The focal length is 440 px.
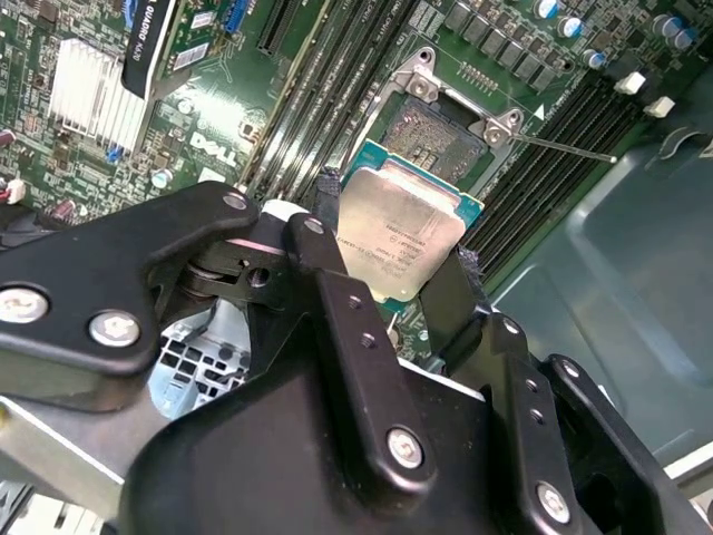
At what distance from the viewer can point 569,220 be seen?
25.3cm

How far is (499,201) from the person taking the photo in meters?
0.25

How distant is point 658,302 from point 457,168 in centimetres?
11.4

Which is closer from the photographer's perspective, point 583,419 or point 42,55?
point 583,419

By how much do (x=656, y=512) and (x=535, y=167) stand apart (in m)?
0.19

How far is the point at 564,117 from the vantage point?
0.730 ft

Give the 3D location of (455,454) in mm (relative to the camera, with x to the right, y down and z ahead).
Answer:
(17, 32, 75)

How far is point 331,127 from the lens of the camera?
0.23 metres

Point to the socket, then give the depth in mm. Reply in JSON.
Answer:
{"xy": [440, 133], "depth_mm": 230}

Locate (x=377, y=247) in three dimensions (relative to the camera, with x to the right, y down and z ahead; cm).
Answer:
(0.7, -0.6, 14.8)

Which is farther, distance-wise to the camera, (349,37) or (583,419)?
(349,37)

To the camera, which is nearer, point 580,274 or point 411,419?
point 411,419

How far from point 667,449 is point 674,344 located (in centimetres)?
4.1

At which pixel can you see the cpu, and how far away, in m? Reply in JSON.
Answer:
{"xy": [406, 217], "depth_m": 0.142}

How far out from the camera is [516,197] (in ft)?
0.81

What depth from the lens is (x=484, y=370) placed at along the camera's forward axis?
10.4 centimetres

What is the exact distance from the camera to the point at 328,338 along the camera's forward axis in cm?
7.6

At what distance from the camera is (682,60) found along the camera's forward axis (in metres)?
0.21

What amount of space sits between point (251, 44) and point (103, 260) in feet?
0.58
